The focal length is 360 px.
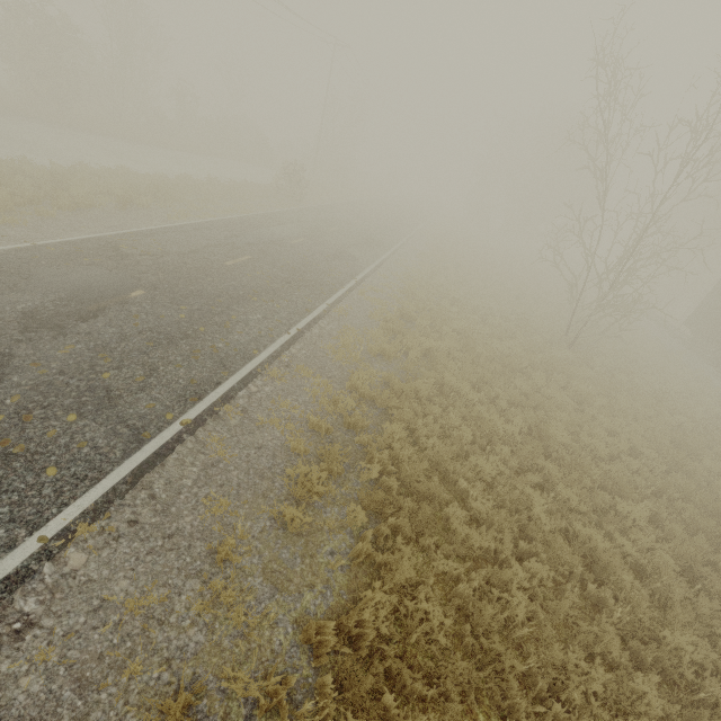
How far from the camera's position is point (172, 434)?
19.7 feet

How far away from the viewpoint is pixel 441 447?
7863 millimetres

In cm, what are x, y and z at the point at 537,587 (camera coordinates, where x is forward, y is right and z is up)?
(578, 284, -364)

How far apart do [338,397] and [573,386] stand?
9.74m

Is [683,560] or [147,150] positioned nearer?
[683,560]

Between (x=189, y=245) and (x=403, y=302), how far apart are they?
8.44 meters

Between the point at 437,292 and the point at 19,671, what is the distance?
694 inches

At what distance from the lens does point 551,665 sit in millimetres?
4871

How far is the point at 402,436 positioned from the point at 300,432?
2036mm

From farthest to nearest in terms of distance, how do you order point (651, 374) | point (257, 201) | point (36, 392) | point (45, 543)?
point (257, 201) > point (651, 374) > point (36, 392) > point (45, 543)

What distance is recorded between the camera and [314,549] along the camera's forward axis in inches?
209

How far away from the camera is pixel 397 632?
4875 mm

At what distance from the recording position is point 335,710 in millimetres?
3977

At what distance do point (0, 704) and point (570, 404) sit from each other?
13.0 meters

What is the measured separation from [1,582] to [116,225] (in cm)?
1256

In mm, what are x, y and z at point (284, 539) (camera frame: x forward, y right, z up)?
(5277, -1113, -2614)

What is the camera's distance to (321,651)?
4.18 meters

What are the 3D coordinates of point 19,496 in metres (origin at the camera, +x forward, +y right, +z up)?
(4.49, -4.24, -1.69)

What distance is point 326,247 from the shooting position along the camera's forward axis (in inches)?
707

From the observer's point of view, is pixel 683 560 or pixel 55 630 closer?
pixel 55 630

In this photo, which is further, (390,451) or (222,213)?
(222,213)

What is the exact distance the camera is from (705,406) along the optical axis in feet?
49.2

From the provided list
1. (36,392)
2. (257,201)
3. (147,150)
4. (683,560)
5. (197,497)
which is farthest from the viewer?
(147,150)
